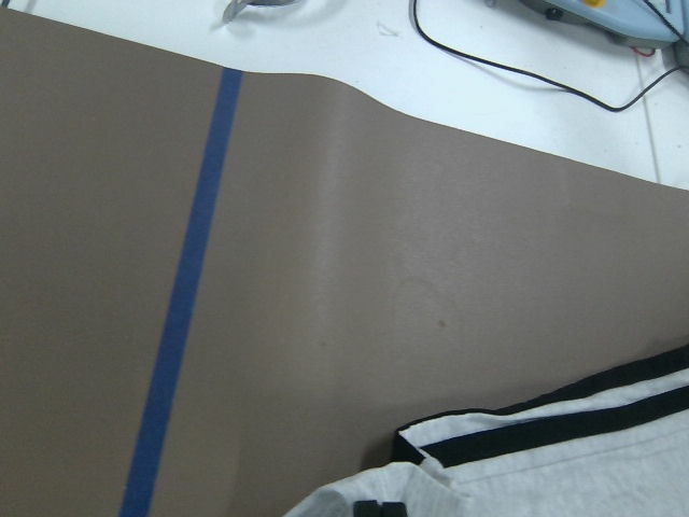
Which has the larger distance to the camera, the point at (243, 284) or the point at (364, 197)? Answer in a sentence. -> Of the point at (243, 284) and the point at (364, 197), the one farther from the camera is the point at (364, 197).
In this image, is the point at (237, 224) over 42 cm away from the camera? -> no
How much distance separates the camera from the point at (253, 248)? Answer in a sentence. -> From the lens, the point at (253, 248) is about 22.8 cm away.
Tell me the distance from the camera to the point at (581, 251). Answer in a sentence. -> From the lens, the point at (581, 251) is about 28.7 cm away.
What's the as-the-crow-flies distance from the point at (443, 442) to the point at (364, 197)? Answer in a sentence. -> The real-world distance between the point at (443, 442) and the point at (364, 197) is approximately 12.1 cm.
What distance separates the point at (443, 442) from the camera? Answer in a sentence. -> From where the picture was taken, the point at (443, 442) is about 21.5 cm away.
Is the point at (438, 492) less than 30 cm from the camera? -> yes
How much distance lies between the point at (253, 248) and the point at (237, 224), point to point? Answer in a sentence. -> Taking depth into account, the point at (253, 248) and the point at (237, 224) are 1.3 cm apart.
